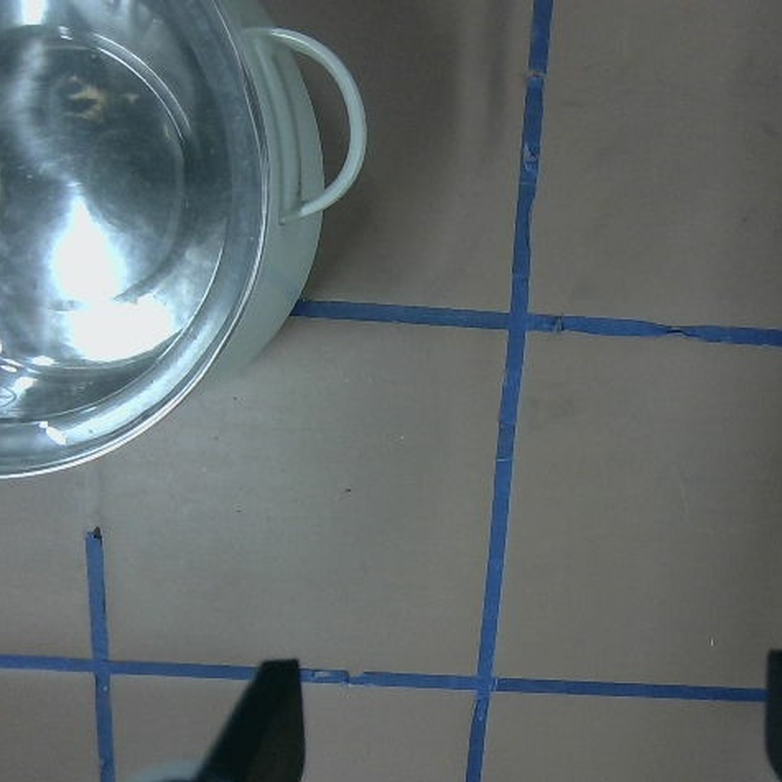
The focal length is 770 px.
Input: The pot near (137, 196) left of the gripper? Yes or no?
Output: Yes.
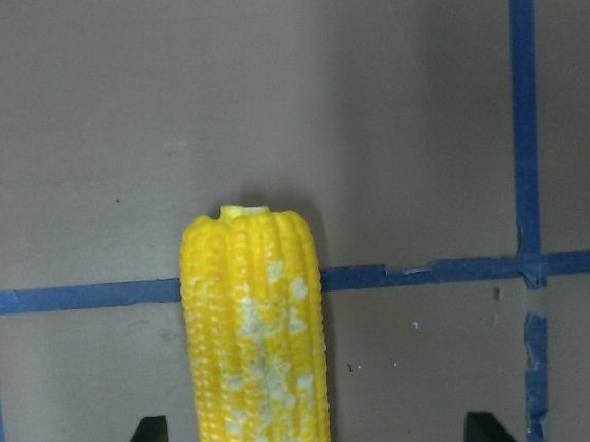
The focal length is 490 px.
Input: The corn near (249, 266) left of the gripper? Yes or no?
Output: Yes.
